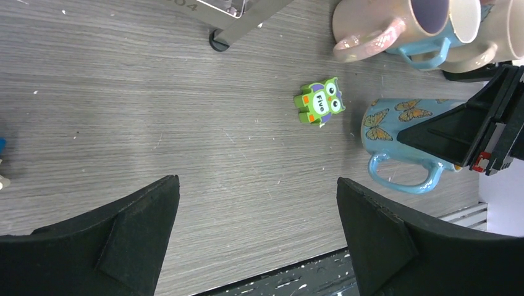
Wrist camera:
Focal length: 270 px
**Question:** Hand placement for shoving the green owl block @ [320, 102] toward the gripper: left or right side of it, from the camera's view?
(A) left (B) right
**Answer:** B

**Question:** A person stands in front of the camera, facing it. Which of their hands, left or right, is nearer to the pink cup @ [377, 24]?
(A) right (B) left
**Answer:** B

